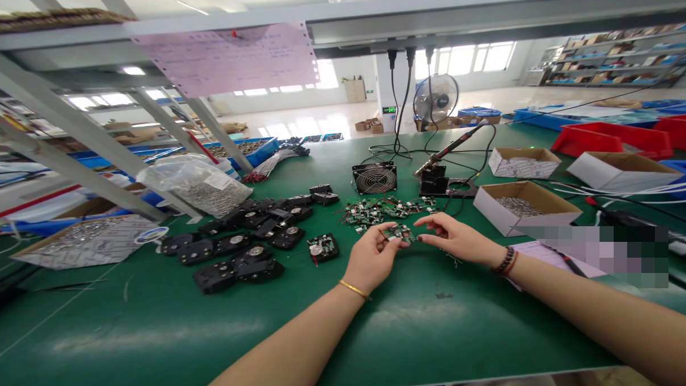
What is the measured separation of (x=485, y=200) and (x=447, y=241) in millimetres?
199

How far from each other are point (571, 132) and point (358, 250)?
2.902 feet

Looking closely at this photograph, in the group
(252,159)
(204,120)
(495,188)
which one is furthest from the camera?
(252,159)

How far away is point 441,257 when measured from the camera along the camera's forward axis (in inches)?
13.21

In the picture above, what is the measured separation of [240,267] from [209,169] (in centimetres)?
39.4

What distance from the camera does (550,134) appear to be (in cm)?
76.4

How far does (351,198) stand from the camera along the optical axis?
51.0 centimetres

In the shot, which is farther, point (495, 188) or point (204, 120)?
point (204, 120)

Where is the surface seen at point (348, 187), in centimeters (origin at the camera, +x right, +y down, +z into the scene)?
(2.2, -2.7, 62.6)

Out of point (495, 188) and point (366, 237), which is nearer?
point (366, 237)

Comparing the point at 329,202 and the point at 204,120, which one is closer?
the point at 329,202

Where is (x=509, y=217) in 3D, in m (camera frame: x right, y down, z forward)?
(0.314, 0.061, 0.292)

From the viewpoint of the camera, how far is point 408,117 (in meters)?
3.097

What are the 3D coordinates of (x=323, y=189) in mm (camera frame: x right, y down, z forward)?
(-53, -12, 565)

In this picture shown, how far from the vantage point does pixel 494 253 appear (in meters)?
0.221

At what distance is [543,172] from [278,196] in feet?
2.698

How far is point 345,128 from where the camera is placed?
772.8cm

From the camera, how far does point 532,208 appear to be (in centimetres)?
34.8

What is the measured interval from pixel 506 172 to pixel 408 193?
1.019 ft

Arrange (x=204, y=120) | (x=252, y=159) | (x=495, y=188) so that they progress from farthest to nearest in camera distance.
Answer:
(x=252, y=159), (x=204, y=120), (x=495, y=188)

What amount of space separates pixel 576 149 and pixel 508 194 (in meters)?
0.462

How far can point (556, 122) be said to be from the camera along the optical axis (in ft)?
2.362

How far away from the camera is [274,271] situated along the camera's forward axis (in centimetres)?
35.6
